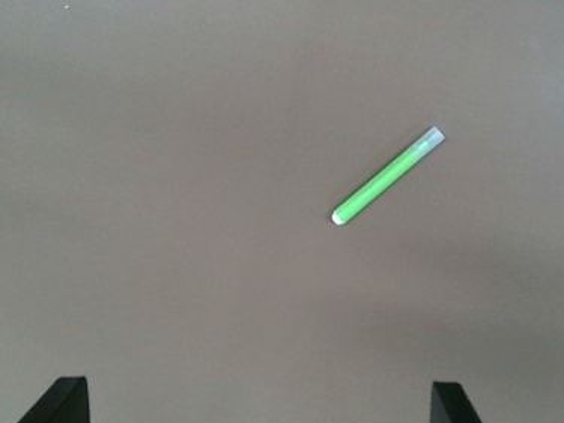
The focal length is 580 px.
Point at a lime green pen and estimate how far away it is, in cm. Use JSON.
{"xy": [426, 143], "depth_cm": 55.3}
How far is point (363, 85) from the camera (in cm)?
55.1
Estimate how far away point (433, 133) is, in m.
0.56
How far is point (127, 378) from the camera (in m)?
0.62
